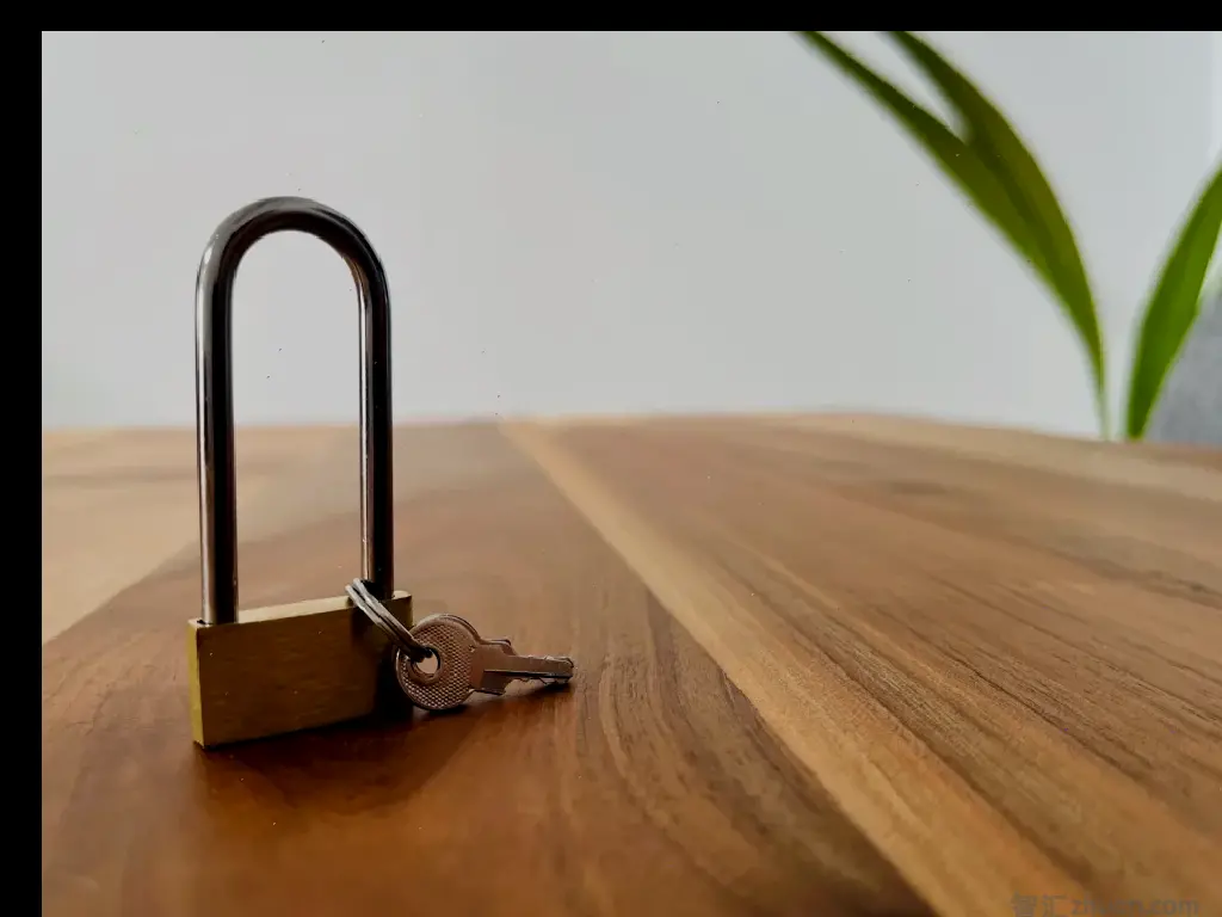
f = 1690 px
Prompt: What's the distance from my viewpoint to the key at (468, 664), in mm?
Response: The distance between the lens and the key at (468, 664) is 313 millimetres.

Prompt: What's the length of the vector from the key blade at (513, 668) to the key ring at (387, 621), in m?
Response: The direct distance between the key blade at (513, 668) and the key ring at (387, 621) works out to 0.030 metres.

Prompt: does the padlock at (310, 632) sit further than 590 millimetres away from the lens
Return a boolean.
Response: false

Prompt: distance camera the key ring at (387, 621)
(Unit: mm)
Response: The camera is separated from the key ring at (387, 621) by 301 millimetres.

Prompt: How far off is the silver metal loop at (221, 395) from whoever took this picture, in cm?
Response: The z-distance from the camera to the silver metal loop at (221, 395) is 29.6 centimetres.

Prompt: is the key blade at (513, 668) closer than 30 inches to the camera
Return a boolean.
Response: true

